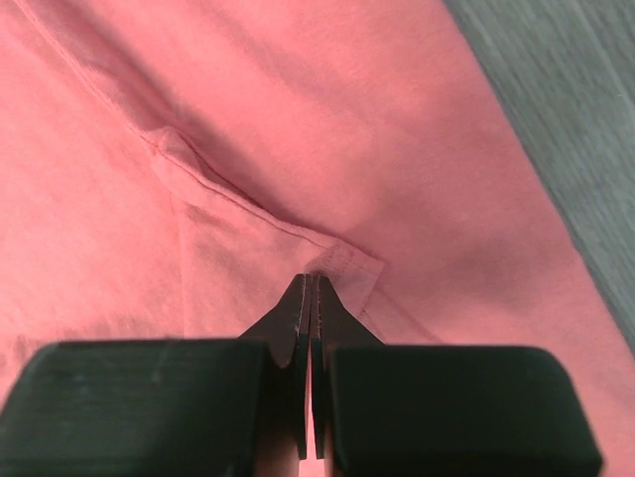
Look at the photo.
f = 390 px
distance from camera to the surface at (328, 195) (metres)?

0.147 metres.

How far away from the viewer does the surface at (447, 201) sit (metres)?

0.142 metres.

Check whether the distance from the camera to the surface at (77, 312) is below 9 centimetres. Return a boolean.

False

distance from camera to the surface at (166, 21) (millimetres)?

139 millimetres.

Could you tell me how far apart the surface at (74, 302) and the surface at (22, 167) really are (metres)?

0.067 metres.

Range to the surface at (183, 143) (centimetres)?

13.7 centimetres.

